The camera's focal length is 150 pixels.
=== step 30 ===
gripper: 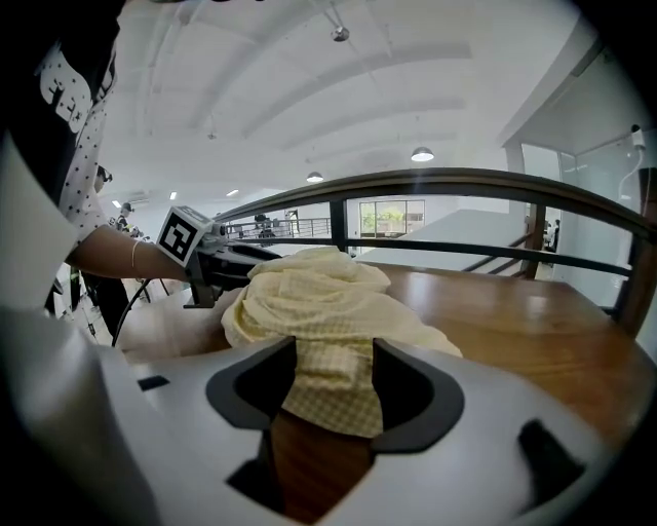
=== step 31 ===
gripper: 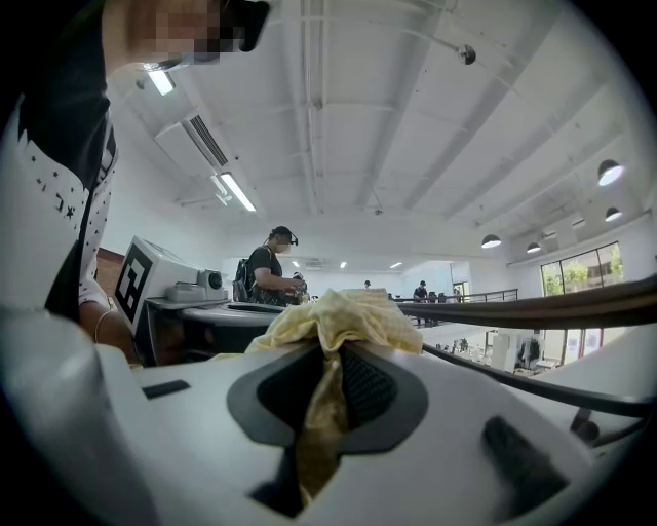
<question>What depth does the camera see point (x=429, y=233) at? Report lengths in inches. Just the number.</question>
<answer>174.7</answer>
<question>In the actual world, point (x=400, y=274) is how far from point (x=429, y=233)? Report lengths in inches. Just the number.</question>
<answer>81.3</answer>
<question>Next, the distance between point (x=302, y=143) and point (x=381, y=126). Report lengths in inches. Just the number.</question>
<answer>52.7</answer>
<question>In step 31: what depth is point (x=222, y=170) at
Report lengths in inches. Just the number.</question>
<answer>81.9</answer>
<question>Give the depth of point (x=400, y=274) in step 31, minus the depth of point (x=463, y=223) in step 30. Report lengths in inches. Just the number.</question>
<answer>175.6</answer>
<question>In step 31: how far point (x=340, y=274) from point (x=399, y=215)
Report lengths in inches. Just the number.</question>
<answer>115.8</answer>
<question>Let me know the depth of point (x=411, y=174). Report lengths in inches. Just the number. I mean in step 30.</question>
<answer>15.7</answer>
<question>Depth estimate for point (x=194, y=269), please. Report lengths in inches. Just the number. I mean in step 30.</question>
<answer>7.6</answer>
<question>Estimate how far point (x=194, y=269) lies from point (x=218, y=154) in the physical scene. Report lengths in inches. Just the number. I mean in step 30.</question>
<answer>213.8</answer>
